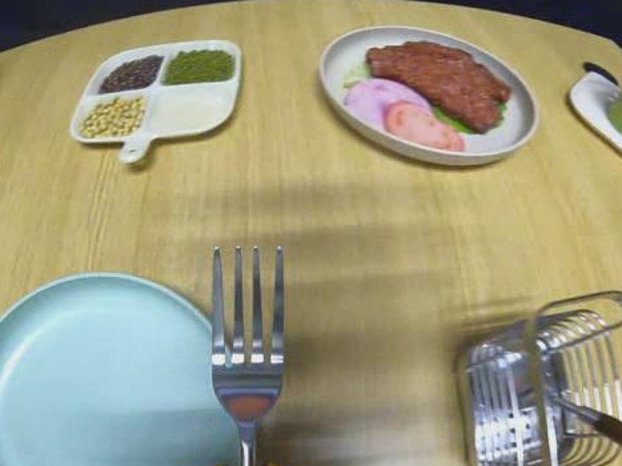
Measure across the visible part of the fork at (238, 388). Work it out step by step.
Real size ≈ 2.4 cm
Edges: (213, 388), (280, 388)
Size in the image = 280 − 213 = 67 px
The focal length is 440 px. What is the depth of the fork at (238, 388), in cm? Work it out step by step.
Depth = focal length × real size / size in the image = 440 × 2.4 / 67 = 15.8 cm
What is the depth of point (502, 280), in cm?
27.6
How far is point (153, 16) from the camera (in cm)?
48.7
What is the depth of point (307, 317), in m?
0.286
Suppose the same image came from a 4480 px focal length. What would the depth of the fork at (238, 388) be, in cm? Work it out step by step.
Depth = focal length × real size / size in the image = 4480 × 2.4 / 67 = 160.5 cm
